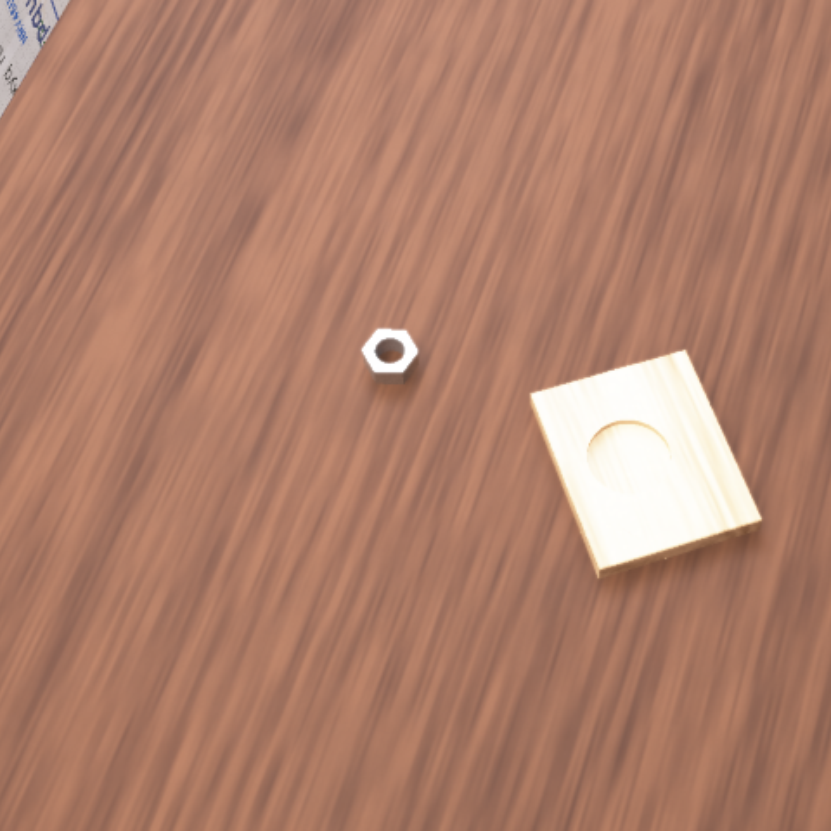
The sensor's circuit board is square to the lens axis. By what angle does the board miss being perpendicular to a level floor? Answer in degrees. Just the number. 60
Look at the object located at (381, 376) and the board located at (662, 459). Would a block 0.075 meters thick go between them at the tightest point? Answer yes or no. No
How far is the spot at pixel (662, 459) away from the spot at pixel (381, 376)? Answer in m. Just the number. 0.116
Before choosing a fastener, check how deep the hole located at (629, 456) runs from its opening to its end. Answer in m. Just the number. 0.003
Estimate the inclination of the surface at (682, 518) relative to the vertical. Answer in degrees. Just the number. 90
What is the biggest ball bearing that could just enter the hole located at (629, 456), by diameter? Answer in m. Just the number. 0.033
